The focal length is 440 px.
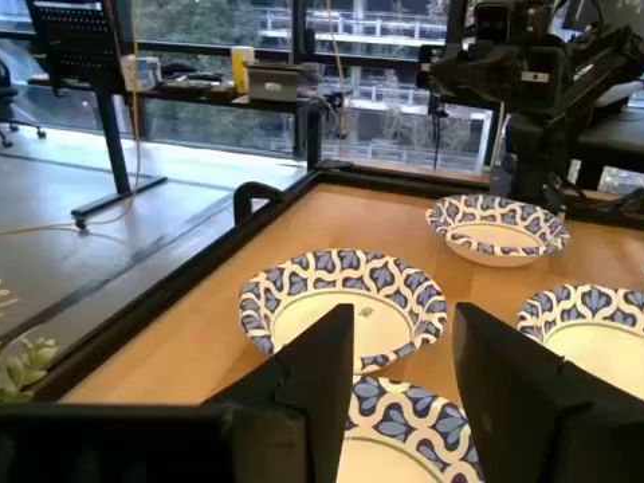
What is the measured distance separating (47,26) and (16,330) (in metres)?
1.378

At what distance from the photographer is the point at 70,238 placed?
8.235 feet

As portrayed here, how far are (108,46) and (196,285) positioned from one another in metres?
2.019

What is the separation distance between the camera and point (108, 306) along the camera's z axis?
1934 mm

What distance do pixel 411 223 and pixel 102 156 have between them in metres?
3.743

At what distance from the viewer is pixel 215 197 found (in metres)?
3.053

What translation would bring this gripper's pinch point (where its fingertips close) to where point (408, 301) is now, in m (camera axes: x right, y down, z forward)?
(0.068, 0.041, 0.328)

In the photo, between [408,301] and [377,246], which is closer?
[408,301]

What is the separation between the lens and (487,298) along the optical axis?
18.60 inches

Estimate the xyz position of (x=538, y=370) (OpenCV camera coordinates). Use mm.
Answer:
(35, 21, 66)

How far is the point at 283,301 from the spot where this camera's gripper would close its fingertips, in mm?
335

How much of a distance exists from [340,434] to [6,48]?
4.710m

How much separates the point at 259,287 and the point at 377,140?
288.7 centimetres

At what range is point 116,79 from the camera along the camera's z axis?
213.7 centimetres

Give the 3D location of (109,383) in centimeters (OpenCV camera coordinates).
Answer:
(-17.3, 11.6, 37.1)

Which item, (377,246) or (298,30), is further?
(298,30)

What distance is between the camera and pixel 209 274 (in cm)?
51.6

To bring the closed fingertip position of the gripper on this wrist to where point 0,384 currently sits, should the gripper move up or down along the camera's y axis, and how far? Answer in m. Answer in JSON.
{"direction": "down", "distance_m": 0.029}

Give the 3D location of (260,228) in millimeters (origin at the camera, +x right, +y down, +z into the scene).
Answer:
(-83, -18, 619)

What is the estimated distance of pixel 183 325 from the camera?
0.434 m

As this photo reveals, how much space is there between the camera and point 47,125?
3.920 meters

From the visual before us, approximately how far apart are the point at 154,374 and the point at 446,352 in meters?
0.256

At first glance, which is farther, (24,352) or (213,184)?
(213,184)

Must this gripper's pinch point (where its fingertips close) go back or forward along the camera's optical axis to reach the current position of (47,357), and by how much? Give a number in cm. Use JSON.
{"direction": "forward", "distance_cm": 7.4}

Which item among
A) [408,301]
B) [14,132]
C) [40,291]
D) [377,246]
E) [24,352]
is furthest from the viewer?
[14,132]

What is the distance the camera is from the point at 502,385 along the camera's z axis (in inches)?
2.87

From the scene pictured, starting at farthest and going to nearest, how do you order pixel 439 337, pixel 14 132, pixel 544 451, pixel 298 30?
pixel 14 132, pixel 298 30, pixel 439 337, pixel 544 451
